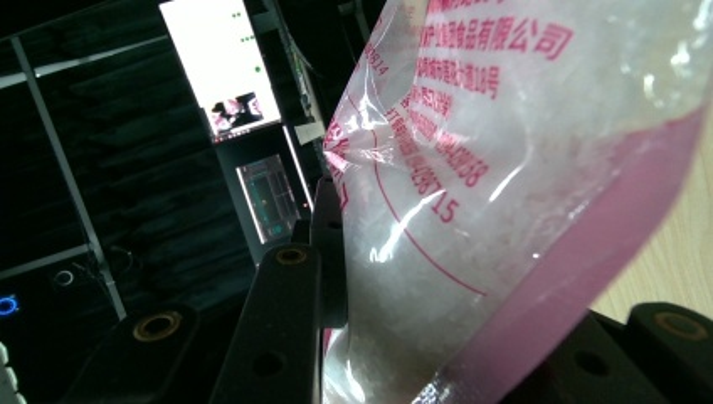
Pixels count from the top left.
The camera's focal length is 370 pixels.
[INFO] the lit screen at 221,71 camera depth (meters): 1.63
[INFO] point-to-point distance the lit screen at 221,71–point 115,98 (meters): 1.06
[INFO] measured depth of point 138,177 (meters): 2.27
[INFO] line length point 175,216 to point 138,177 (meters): 0.33
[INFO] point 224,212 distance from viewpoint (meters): 2.33
